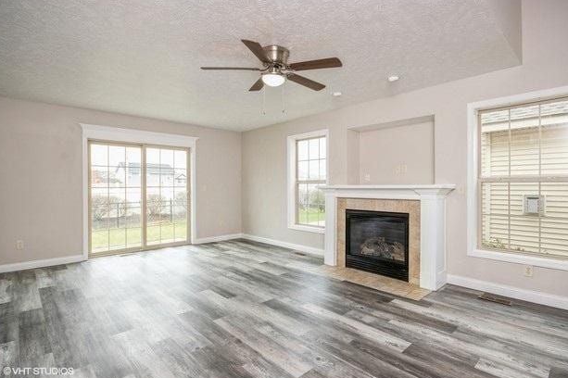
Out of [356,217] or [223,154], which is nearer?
[356,217]

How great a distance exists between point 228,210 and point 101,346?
481cm

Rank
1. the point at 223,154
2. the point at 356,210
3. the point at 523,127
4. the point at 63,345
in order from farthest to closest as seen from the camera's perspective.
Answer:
the point at 223,154 > the point at 356,210 > the point at 523,127 > the point at 63,345

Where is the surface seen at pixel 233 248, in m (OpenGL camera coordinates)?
(-1.04, -1.25, -6.05)

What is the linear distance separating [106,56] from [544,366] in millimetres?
4789

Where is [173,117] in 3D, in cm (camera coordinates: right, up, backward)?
(-218, 142, -573)

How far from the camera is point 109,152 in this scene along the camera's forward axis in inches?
220

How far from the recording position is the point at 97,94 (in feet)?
14.2

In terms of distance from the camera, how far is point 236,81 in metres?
3.79

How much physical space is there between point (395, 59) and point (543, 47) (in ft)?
5.27

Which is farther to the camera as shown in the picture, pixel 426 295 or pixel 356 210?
pixel 356 210

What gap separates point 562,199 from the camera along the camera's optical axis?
124 inches

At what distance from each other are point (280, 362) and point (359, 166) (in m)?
3.76

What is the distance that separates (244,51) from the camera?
9.63 ft

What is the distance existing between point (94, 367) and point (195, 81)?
318 centimetres

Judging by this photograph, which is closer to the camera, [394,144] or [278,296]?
[278,296]

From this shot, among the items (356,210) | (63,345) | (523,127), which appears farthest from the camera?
(356,210)

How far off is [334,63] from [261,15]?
74 centimetres

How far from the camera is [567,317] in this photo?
283 centimetres

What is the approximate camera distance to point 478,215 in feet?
12.0

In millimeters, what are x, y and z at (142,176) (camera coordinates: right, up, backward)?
(-2878, 254, -5907)

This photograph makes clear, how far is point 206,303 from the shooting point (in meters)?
3.25

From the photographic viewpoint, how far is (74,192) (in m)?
5.13
